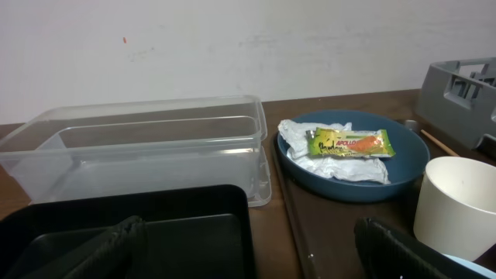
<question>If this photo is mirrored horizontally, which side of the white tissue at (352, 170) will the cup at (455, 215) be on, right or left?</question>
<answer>Left.</answer>
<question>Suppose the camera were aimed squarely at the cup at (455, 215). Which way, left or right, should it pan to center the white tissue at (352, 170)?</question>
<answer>Left.</answer>
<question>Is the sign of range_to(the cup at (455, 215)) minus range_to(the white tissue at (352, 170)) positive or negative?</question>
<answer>Negative.</answer>
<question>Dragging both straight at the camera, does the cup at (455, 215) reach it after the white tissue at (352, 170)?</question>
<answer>No.</answer>
